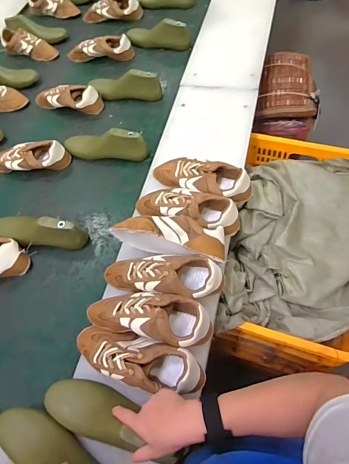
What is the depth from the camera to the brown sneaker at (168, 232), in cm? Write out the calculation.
Edge pixels: (111, 227), (225, 243)
Physical size across the view: about 24.7 cm
Size in the image = sqrt((225 - 111)^2 + (243 - 227)^2) = 115 px
Focal length: about 330 px
Distance from the camera = focal length * physical size / size in the image = 330 * 24.7 / 115 = 70.9 cm
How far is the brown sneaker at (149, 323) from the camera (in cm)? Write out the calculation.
Edge pixels: (89, 306), (212, 335)
Physical size across the view: about 24.6 cm
Size in the image = sqrt((212 - 89)^2 + (335 - 306)^2) = 126 px
Distance from the camera = focal length * physical size / size in the image = 330 * 24.6 / 126 = 64.4 cm
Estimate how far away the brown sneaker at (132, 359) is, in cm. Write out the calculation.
Edge pixels: (77, 346), (205, 380)
Physical size across the view: about 24.2 cm
Size in the image = sqrt((205 - 77)^2 + (380 - 346)^2) = 132 px
Distance from the camera = focal length * physical size / size in the image = 330 * 24.2 / 132 = 60.5 cm
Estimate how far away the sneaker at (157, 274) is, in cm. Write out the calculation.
Edge pixels: (106, 269), (223, 283)
Physical size across the view: about 24.5 cm
Size in the image = sqrt((223 - 106)^2 + (283 - 269)^2) = 118 px
Distance from the camera = focal length * physical size / size in the image = 330 * 24.5 / 118 = 68.5 cm
